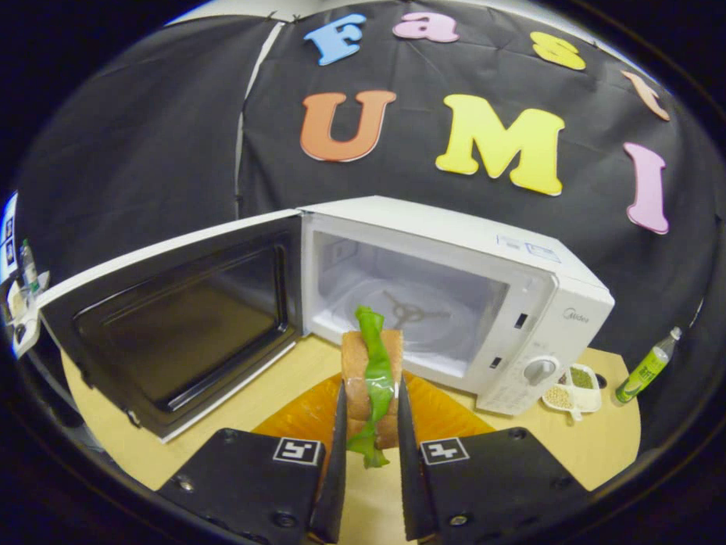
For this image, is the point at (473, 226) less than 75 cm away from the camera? yes
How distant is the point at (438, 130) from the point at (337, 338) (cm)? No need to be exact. about 63 cm
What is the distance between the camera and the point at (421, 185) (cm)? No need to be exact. about 63 cm
